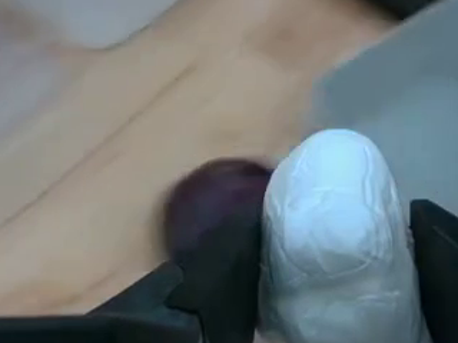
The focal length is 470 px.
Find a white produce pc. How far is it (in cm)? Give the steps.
Position in the image: (335, 257)
Edge pixels: (261, 262), (414, 262)
Apparent span = 414 - 261 = 153 px
Real span ≈ 3.0 cm
Distance = focal length · real span / apparent span = 470 · 3.0 / 153 = 9.2 cm
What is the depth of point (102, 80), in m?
0.25
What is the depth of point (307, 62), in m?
0.30
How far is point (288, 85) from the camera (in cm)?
29.0
